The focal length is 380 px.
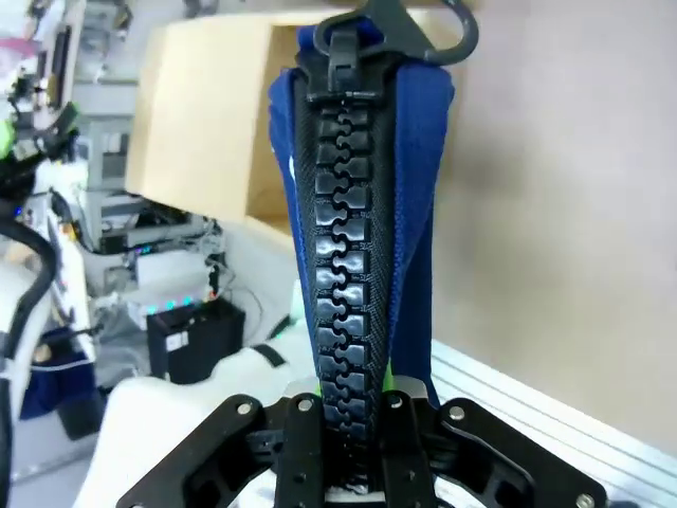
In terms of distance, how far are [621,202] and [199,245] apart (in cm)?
215.1

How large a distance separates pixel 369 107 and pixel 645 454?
1.375 ft

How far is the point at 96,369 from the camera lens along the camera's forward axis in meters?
2.196

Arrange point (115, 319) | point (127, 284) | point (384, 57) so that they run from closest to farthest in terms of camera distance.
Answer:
point (384, 57)
point (127, 284)
point (115, 319)

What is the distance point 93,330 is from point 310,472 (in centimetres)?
210.6

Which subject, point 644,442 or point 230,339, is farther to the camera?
point 230,339

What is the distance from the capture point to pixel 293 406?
0.107 meters

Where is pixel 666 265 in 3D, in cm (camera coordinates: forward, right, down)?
(24.2, 28.1, 0.1)

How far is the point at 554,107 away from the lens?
0.924 ft

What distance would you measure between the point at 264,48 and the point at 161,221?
6.176 feet

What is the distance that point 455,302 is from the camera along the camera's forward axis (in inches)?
15.04

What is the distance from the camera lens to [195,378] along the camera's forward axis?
1937 millimetres

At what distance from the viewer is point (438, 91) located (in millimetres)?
104

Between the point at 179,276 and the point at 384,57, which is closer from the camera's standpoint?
the point at 384,57

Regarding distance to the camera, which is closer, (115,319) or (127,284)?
(127,284)

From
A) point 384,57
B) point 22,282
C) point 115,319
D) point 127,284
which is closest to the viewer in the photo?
point 384,57

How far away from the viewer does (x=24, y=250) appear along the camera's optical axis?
2046 mm

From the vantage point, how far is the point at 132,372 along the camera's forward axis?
2471 millimetres

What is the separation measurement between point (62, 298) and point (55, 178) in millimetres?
963

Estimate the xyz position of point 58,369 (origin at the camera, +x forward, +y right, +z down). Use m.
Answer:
(1.694, -1.567, 0.594)

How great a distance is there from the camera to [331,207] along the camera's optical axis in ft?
0.296

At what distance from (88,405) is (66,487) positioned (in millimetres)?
867

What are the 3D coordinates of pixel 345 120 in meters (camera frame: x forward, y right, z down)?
(0.091, 0.002, -0.035)
